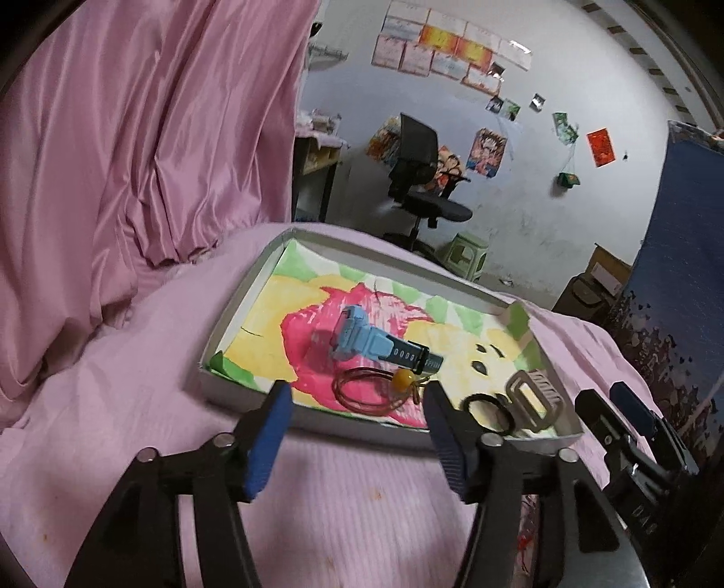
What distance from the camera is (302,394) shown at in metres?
0.184

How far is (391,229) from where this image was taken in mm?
2055

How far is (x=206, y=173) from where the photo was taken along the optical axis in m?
0.590

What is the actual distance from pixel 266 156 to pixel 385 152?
129.5 cm

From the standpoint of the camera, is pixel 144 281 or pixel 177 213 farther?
pixel 177 213

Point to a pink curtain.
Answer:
(136, 136)

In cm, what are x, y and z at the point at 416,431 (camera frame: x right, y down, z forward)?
(3.6, 7.1, 15.8)

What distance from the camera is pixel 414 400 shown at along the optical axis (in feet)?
0.701

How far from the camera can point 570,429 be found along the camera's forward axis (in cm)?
21.4

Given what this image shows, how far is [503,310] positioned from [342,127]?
185.2 cm

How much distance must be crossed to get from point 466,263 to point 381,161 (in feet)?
3.156

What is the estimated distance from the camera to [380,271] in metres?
0.369

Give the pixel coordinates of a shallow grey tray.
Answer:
(235, 312)

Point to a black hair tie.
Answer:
[489, 414]

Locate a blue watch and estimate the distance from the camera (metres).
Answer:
[376,346], 0.197 metres

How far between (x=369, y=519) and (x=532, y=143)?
7.997 ft

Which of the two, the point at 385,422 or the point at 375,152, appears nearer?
the point at 385,422

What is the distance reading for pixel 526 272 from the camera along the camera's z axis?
2138mm

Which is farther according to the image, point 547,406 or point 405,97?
point 405,97

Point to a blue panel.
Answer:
[679,272]

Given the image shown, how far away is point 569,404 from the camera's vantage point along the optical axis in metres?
0.234

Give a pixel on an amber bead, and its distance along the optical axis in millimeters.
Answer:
(403,379), 208 millimeters

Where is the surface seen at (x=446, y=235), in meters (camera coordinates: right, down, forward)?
(0.684, -0.612, 2.004)
